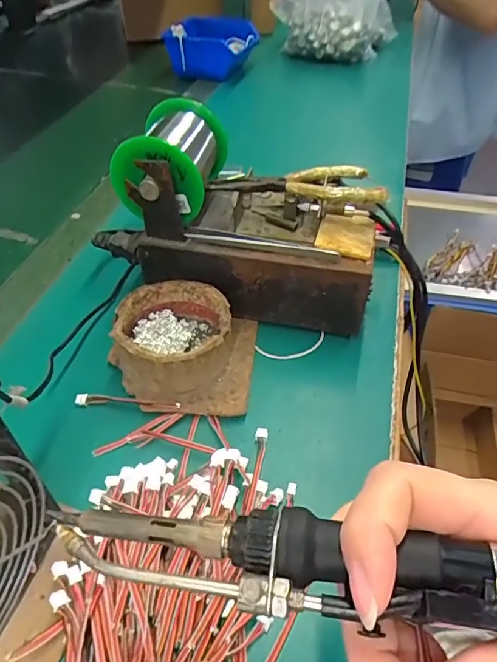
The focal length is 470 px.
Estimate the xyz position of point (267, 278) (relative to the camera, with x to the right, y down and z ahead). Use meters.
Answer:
(0.014, -0.040, 0.357)

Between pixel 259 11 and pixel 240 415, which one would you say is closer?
pixel 240 415

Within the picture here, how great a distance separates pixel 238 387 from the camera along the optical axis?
1.117ft

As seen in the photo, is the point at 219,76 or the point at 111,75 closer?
the point at 219,76

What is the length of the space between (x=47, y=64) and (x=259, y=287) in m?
0.990

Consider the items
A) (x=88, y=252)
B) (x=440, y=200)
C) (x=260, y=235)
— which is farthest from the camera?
(x=440, y=200)

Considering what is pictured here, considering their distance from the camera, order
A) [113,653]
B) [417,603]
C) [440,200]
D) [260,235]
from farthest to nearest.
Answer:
[440,200] > [260,235] > [113,653] > [417,603]

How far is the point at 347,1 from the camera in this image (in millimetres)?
794

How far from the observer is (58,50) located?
1.071 metres

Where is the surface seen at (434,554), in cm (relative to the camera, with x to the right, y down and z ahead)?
(5.4, 6.5, 13.7)

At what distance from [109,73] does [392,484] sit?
110.8cm

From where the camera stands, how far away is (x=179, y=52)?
749 millimetres

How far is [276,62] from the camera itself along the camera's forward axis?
800 millimetres

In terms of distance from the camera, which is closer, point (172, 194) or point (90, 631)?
point (90, 631)

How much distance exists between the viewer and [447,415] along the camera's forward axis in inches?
45.77

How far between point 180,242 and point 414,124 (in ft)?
3.850

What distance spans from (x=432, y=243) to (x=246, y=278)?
42.60 inches

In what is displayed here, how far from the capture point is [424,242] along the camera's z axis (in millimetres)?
1296

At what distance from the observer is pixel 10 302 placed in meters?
0.415

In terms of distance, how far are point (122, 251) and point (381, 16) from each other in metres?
0.806

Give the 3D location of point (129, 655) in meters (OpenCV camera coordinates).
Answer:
(-0.058, 0.157, 0.229)

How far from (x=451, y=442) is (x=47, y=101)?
1.145 m

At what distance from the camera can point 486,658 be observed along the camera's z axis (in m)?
0.124
